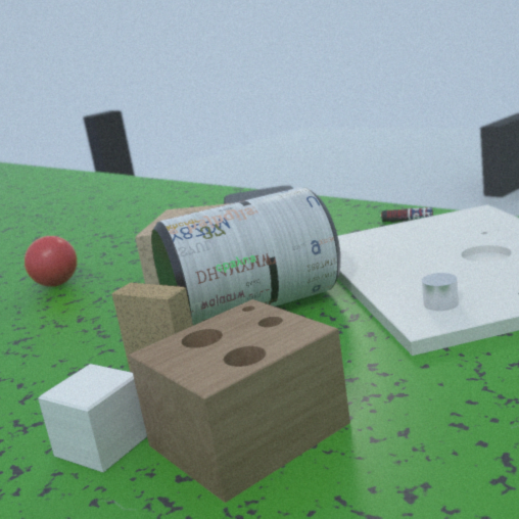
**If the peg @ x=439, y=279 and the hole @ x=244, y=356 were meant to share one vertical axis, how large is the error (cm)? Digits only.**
15.9

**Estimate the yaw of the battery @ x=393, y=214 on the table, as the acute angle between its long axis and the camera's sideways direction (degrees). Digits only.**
17

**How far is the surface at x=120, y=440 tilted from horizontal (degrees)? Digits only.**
90

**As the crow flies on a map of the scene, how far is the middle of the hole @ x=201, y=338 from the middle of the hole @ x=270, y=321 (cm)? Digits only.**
3.3

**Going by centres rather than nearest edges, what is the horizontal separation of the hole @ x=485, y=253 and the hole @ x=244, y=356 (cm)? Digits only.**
24.7

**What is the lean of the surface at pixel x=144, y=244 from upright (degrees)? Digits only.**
0

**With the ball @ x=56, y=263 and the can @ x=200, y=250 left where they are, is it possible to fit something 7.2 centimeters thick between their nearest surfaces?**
yes

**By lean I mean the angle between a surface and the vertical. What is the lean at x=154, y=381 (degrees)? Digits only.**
0

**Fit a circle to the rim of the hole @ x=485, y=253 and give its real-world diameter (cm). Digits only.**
3.4

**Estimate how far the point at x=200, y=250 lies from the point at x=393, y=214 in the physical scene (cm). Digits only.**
24.6

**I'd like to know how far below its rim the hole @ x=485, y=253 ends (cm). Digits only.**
0.6

